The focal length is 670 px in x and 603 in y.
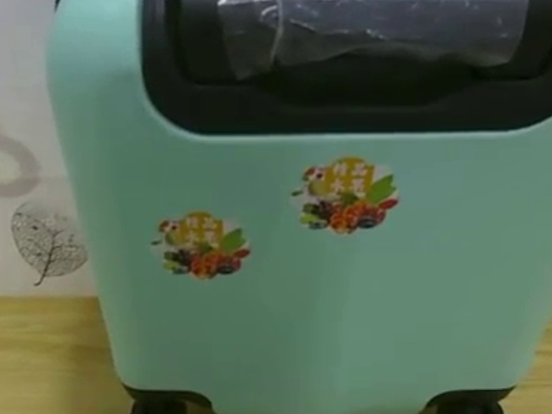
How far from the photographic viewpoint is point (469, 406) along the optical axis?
526 mm

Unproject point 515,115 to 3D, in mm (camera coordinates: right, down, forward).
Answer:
(113, -47, 342)

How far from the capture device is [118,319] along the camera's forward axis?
0.439 m

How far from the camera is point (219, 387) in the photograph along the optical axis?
0.479 meters

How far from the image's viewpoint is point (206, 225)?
0.374m

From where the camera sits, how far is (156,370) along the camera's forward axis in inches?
18.36

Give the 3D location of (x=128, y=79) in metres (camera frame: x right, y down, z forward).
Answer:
(-0.069, -0.065, 0.319)

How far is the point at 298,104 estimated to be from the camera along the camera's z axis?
33.7 centimetres

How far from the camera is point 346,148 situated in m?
0.351

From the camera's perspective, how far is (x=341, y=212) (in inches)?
14.59

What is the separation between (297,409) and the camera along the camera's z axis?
1.633ft

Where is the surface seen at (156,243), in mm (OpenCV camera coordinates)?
(-68, 23, 380)

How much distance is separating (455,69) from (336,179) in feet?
0.258
